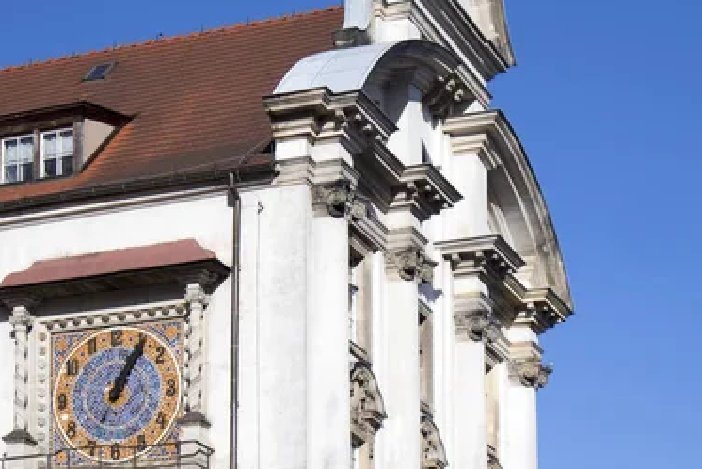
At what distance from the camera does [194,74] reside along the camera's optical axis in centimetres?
4904

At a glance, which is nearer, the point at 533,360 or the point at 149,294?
the point at 149,294

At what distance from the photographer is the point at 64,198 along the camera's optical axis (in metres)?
45.4

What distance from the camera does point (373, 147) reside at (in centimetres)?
4532

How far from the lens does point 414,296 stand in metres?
46.9

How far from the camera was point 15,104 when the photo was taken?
5072 centimetres

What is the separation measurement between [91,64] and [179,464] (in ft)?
38.9

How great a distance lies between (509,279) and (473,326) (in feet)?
9.98

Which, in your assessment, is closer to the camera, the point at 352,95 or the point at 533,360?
the point at 352,95

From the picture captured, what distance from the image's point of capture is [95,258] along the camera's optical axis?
44.7 metres

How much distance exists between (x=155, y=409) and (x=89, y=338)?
1.91m

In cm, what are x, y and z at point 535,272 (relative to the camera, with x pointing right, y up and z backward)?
(392, -80, -5453)

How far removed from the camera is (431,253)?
49.5 metres

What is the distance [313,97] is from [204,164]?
94.2 inches

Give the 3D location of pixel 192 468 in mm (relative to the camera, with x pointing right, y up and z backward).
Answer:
(-2626, -3877, -42614)

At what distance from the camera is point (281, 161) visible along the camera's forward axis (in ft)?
144

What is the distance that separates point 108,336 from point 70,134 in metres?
4.39

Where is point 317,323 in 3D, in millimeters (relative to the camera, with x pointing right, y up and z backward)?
(-569, -1484, -43057)

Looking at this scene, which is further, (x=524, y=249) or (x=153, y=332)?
(x=524, y=249)

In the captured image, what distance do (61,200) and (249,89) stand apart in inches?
169

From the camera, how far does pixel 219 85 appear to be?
48008 mm
